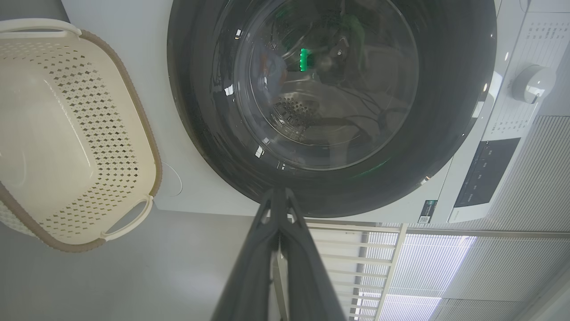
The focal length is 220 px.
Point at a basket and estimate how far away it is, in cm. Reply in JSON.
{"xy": [80, 159], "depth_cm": 40.4}
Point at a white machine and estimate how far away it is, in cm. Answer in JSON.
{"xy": [452, 199], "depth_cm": 40.8}
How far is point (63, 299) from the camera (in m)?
0.355
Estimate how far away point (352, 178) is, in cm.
38.9
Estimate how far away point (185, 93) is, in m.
0.350
